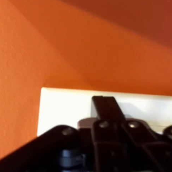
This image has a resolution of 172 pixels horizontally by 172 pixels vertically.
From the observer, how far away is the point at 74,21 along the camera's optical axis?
20.7cm

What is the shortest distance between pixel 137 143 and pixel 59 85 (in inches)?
3.53

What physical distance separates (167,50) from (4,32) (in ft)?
0.415

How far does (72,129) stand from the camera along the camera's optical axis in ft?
0.402

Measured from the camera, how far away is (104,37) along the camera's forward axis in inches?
8.12

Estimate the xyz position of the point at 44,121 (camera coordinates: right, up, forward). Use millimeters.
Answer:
(-28, -24, 178)

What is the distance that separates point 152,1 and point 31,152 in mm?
170

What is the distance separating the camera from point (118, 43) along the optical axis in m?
0.206

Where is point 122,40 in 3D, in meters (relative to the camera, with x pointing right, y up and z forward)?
(0.028, 0.036, 0.207)

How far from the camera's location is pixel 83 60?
19.8 centimetres

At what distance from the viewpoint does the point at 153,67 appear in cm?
20.3

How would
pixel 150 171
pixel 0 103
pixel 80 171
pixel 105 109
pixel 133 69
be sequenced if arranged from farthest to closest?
pixel 133 69 → pixel 0 103 → pixel 105 109 → pixel 80 171 → pixel 150 171

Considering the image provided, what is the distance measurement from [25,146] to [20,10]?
0.133 meters

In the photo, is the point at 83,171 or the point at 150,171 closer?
the point at 150,171

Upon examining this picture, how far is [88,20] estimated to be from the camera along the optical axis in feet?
0.686

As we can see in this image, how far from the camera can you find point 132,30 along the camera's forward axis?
21.1 centimetres
